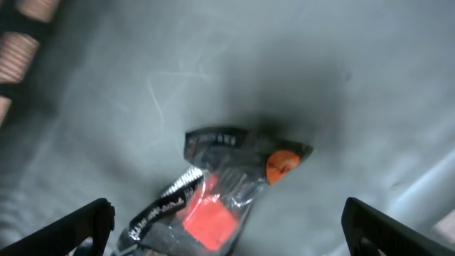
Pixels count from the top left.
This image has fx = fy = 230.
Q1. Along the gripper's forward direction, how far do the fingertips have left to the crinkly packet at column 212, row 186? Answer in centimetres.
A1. Depth-wise, along the approach, the crinkly packet at column 212, row 186 lies in front of the fingers by 2.4cm.

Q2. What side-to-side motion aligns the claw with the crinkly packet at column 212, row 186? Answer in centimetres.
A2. The horizontal offset in the image from the tool tip to the crinkly packet at column 212, row 186 is 0.7cm to the left.

